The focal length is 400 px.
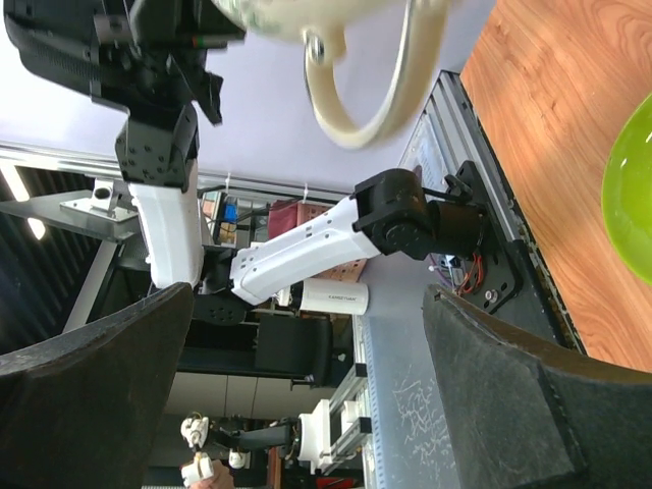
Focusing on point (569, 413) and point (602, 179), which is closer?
point (569, 413)

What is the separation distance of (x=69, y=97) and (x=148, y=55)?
493 mm

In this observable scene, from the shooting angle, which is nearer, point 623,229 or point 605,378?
point 605,378

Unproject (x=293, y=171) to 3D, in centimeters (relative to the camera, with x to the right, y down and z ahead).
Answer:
(-5.8, -14.0, 79.6)

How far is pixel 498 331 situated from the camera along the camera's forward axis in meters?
0.10

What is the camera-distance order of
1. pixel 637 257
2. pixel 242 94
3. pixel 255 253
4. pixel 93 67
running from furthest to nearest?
pixel 242 94, pixel 255 253, pixel 93 67, pixel 637 257

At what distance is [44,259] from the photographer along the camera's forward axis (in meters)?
3.69

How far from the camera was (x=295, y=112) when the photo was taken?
2.266 feet

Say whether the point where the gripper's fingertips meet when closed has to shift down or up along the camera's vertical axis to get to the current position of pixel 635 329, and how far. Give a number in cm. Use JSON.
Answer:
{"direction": "down", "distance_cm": 4.2}

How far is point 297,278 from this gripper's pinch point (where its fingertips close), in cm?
35.2

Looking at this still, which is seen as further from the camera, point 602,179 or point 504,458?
point 602,179

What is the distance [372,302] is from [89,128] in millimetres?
636

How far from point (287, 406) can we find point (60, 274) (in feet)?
8.58

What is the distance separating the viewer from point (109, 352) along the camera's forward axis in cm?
9.2

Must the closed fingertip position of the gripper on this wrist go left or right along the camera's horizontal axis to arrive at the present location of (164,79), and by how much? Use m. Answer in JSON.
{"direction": "left", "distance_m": 0.110}

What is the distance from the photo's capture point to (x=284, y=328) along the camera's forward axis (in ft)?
10.68

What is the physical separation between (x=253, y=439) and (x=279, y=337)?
2345mm

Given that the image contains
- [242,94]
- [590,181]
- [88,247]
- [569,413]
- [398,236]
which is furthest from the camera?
[88,247]

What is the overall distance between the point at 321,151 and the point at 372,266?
0.934ft

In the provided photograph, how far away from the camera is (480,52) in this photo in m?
0.53

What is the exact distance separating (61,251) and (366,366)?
13.452 ft

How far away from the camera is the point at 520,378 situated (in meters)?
0.08

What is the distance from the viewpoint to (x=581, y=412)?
0.195 ft

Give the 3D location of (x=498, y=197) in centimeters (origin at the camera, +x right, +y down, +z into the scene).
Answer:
(20.2, -5.1, 45.5)

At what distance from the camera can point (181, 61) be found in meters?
0.26

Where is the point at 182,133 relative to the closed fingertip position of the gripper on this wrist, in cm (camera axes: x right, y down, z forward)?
(-11.3, -11.1, 18.6)

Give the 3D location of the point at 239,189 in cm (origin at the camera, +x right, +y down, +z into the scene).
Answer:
(-16.8, -10.4, 80.2)
